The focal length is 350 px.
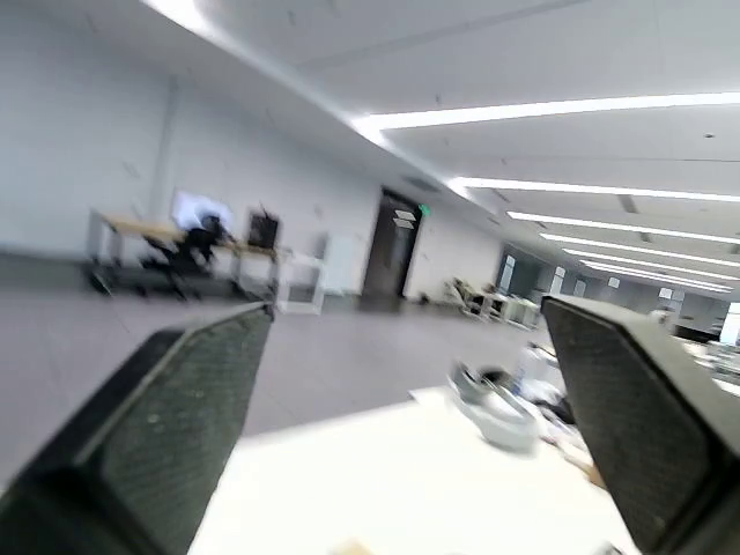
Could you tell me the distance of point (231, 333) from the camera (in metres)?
0.075

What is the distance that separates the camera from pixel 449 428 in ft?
2.631

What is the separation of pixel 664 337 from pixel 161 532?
9.3cm

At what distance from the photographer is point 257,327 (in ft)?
0.292

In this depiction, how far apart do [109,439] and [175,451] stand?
1.4 centimetres

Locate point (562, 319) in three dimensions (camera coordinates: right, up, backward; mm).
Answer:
(44, -6, -86)

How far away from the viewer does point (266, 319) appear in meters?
0.095

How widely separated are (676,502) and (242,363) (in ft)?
0.279

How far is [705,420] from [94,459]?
3.34 inches

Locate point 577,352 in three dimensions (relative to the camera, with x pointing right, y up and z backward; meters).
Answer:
(0.045, -0.013, -0.080)

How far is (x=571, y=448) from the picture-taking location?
814 millimetres

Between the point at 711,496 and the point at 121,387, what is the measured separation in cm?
8.8

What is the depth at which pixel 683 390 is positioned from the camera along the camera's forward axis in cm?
5.5

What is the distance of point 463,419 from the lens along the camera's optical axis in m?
0.866

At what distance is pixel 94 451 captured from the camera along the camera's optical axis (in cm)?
4.5

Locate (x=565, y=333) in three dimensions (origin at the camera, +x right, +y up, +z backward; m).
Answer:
(0.044, -0.009, -0.085)

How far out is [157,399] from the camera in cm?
5.5
